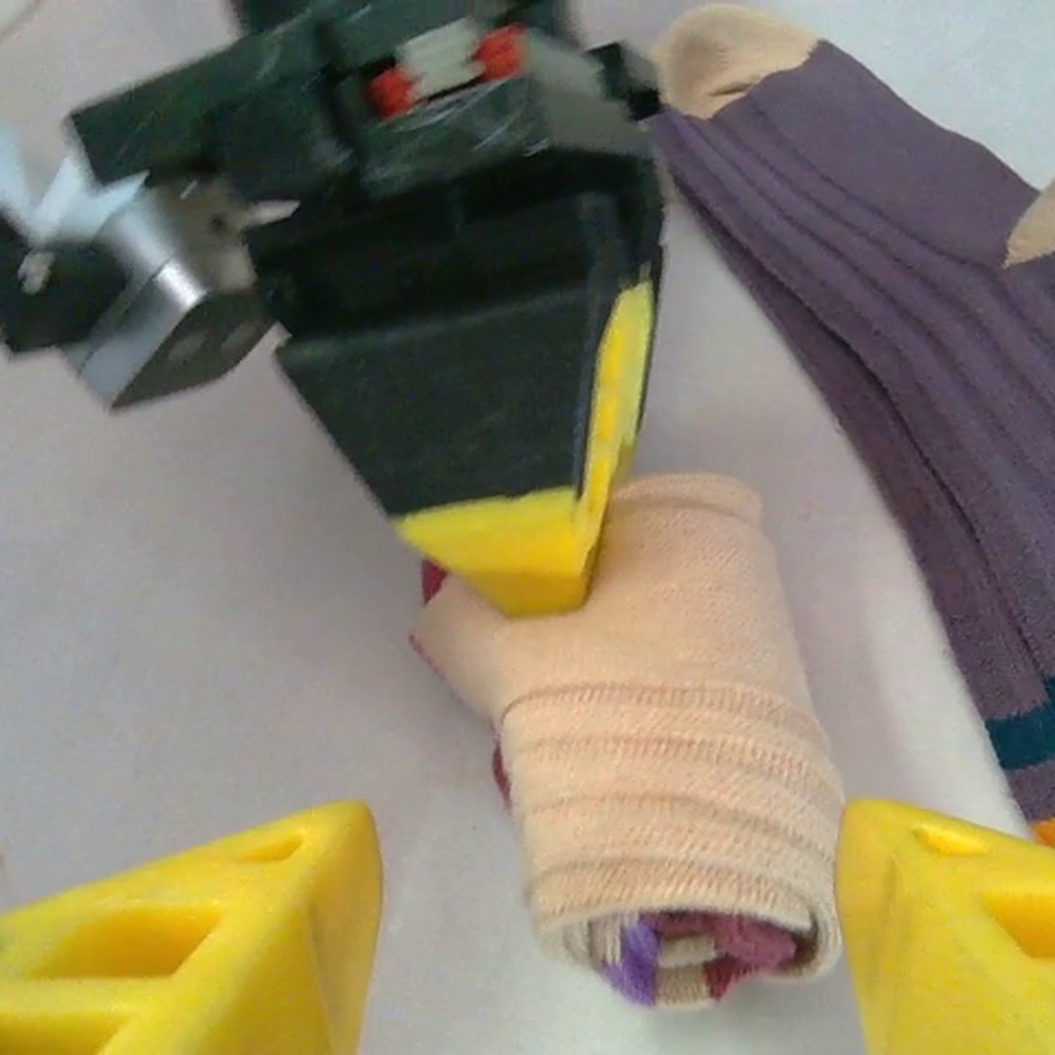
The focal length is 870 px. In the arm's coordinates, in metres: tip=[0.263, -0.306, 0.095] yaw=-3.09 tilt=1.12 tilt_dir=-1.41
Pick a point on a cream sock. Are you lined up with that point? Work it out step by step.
Cream sock: at (658, 728)
Spot straight below the gripper: (695, 962)
Offset right in the picture ≈ -0.001 m
Offset up in the picture ≈ 0.029 m
Picture right, in the arm's axes = (cos(yaw), sin(yaw)) = (cos(-3.09), sin(-3.09)) = (-0.999, -0.052)
Picture up, in the arm's axes = (-sin(yaw), cos(yaw)) = (0.052, -0.999)
Move = offset right × picture right + offset up × picture up = -0.001 × (-0.999, -0.052) + 0.029 × (0.052, -0.999) = (0.003, -0.029) m
Target = tip + move = (0.263, -0.306) + (0.003, -0.029) = (0.266, -0.335) m
Distance to move = √(0.003² + (-0.029)²) = 0.029 m
Lined up (within 0.02 m)? 0.029 ≥ 0.02, so no
